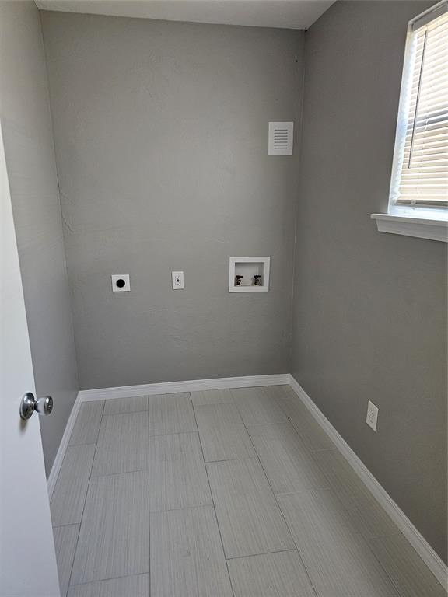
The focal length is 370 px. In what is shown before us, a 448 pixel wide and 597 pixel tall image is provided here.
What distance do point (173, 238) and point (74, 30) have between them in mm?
1234

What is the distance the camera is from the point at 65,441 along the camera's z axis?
6.79 feet

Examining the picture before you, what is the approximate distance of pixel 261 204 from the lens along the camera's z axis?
2.45 m

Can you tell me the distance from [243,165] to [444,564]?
217 cm

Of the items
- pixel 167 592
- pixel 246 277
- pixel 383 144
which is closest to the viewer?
pixel 167 592

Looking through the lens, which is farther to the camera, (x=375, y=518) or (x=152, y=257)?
(x=152, y=257)

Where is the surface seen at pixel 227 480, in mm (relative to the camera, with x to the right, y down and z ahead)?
(17, 901, 1840)

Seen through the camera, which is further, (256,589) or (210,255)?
(210,255)

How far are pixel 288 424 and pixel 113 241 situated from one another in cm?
158

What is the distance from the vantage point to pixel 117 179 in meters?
2.24

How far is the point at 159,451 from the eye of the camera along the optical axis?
2039 mm

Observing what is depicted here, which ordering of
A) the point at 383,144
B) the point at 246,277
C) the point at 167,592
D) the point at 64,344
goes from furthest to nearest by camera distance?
the point at 246,277, the point at 64,344, the point at 383,144, the point at 167,592

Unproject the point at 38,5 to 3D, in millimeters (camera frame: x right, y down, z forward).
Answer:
(-952, -1507, 1904)

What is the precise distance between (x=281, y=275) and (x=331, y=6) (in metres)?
1.52

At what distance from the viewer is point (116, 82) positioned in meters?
2.11

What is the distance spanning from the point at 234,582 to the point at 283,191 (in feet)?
6.86

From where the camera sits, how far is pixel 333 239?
2057 millimetres

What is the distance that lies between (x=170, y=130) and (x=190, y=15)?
59cm

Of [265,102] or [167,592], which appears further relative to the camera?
[265,102]

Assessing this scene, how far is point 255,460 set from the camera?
1.97 meters

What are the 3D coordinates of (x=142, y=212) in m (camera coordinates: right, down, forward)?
(-0.51, -0.54, 2.31)

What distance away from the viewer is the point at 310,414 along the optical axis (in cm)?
239

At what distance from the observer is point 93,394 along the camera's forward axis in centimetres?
254
